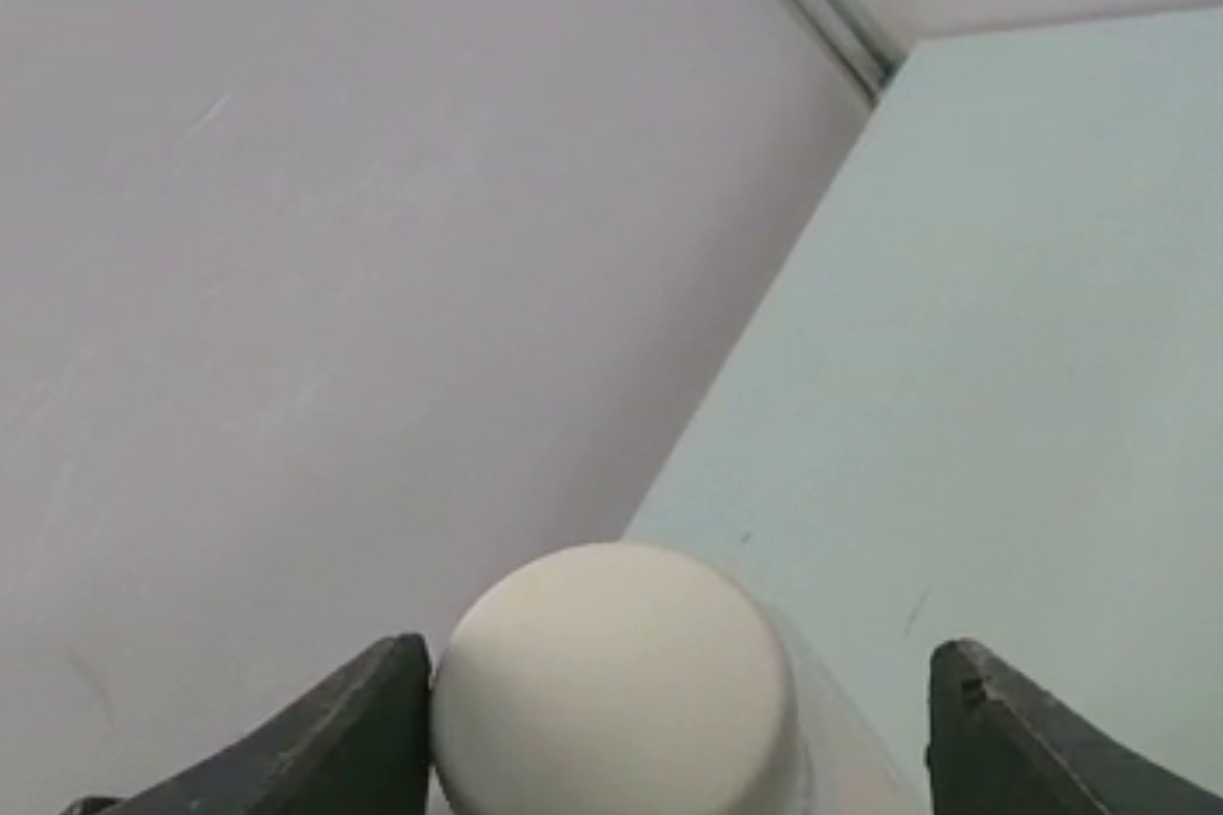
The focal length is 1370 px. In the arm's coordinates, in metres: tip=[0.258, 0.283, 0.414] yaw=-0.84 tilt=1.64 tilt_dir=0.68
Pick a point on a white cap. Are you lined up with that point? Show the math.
White cap: at (614, 691)
Going straight down, the gripper lands at: (693, 683)
Offset right in the picture ≈ -0.007 m
Offset up in the picture ≈ 0.000 m
Picture right, in the arm's axes = (cos(yaw), sin(yaw)) = (cos(-0.84), sin(-0.84)) = (0.667, -0.745)
Picture up, in the arm's axes = (-sin(yaw), cos(yaw)) = (0.745, 0.667)
Move = offset right × picture right + offset up × picture up = -0.007 × (0.667, -0.745) + 0.000 × (0.745, 0.667) = (-0.005, 0.005) m
Goal = tip + move = (0.258, 0.283) + (-0.005, 0.005) = (0.253, 0.288) m
Distance to move = √((-0.005)² + 0.005²) = 0.007 m
Lined up (within 0.02 m)? 0.007 < 0.02, so yes
